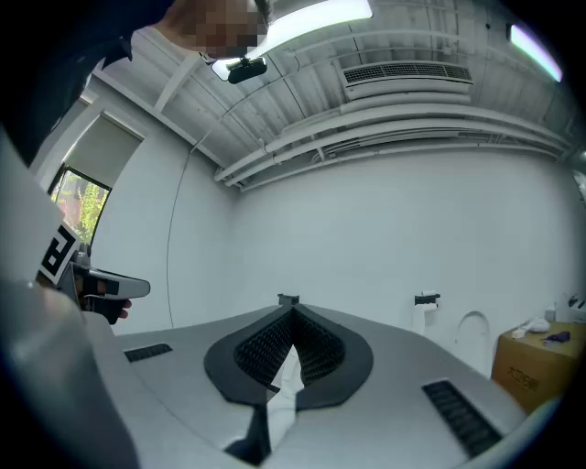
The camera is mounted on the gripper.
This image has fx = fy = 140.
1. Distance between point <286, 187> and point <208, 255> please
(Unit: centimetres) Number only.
134.3
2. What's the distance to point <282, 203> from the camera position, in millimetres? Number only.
1634
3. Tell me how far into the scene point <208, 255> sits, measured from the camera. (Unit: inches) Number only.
64.1
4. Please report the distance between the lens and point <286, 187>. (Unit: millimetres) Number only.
1693
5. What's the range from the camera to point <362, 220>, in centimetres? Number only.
114.4
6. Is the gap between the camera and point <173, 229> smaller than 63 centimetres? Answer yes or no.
no
